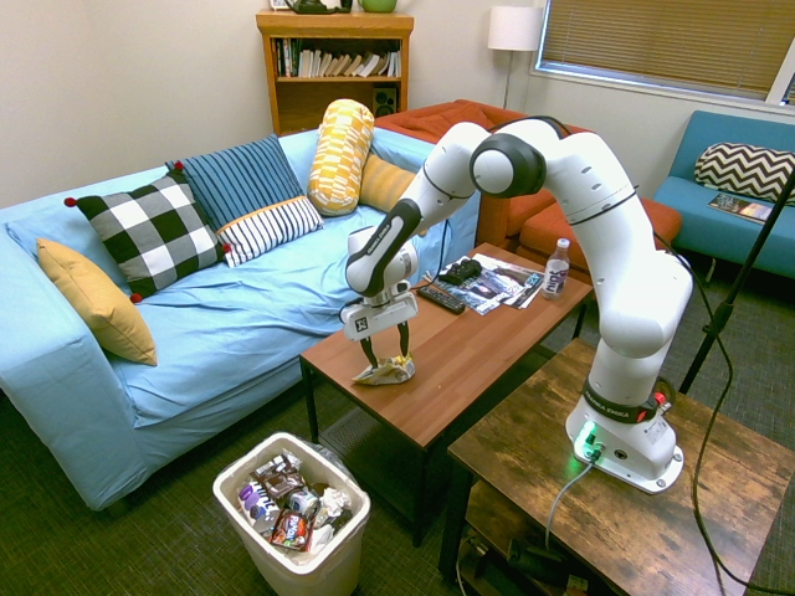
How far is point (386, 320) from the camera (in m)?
1.216
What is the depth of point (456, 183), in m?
0.891
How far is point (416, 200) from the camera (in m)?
0.927
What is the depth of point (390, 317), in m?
1.220
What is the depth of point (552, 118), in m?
0.853
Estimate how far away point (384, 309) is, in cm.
121.0
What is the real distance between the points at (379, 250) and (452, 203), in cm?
17.3
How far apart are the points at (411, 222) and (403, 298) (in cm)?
33.1
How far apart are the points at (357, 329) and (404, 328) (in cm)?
13.8
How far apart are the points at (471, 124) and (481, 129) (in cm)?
2.0
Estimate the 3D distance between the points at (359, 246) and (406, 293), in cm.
18.0
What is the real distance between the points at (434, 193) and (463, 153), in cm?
9.3
